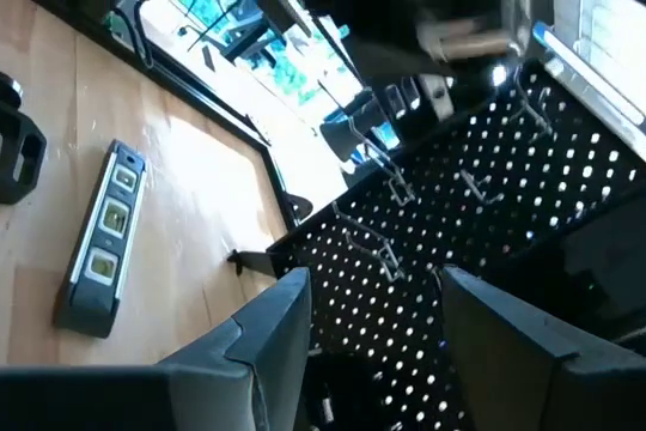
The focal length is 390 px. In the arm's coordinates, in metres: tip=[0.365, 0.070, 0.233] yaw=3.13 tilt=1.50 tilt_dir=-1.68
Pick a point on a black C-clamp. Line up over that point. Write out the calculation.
Black C-clamp: at (16, 131)
Where the gripper would land: below the image
Error right in the image ≈ -0.154 m
Error up in the image ≈ 0.210 m
Image right, in the arm's axes = (cos(yaw), sin(yaw)) = (cos(3.13), sin(3.13)) = (-1.000, 0.012)
Image up, in the arm's axes = (-sin(yaw), cos(yaw)) = (-0.012, -1.000)
Move = error right * image right + error up * image up = -0.154 * (-1.000, 0.012) + 0.210 * (-0.012, -1.000) = (0.151, -0.212) m
Target = tip + move = (0.365, 0.070) + (0.151, -0.212) = (0.516, -0.142) m
Length of the move = sqrt(0.151^2 + (-0.212)^2) = 0.260 m
Lined up before moving (within 0.02 m)? 0.260 >= 0.02, so no
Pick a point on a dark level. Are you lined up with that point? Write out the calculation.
Dark level: at (102, 240)
Where the gripper would land: below the image
Error right in the image ≈ -0.051 m
Error up in the image ≈ 0.194 m
Image right, in the arm's axes = (cos(yaw), sin(yaw)) = (cos(3.13), sin(3.13)) = (-1.000, 0.012)
Image up, in the arm's axes = (-sin(yaw), cos(yaw)) = (-0.012, -1.000)
Move = error right * image right + error up * image up = -0.051 * (-1.000, 0.012) + 0.194 * (-0.012, -1.000) = (0.049, -0.195) m
Target = tip + move = (0.365, 0.070) + (0.049, -0.195) = (0.414, -0.125) m
Length of the move = sqrt(0.049^2 + (-0.195)^2) = 0.201 m
Lined up (within 0.02 m)? 0.201 >= 0.02, so no
